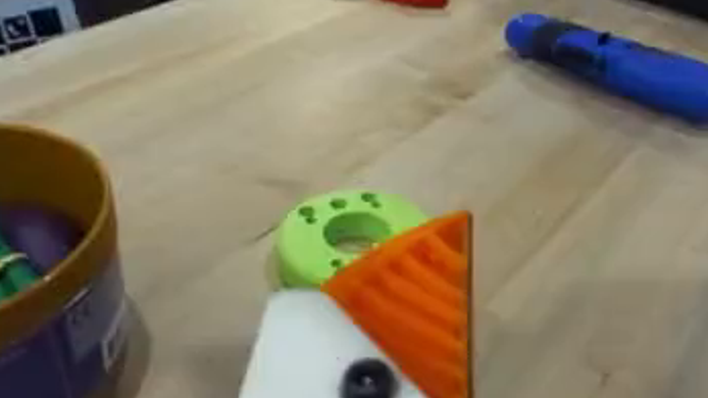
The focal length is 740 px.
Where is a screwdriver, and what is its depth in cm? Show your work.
Position in the image: (674, 82)
Edge pixels: (623, 95), (641, 45)
Apparent size = sqrt((641 - 623)**2 + (95 - 45)**2) = 53 px
Physical size ~ 4.2 cm
Distance = focal length * physical size / apparent size = 740 * 4.2 / 53 = 58.6 cm
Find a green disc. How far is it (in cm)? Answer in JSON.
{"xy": [337, 223], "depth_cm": 42.7}
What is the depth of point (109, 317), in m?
0.300
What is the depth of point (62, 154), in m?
0.328
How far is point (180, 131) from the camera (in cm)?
52.0
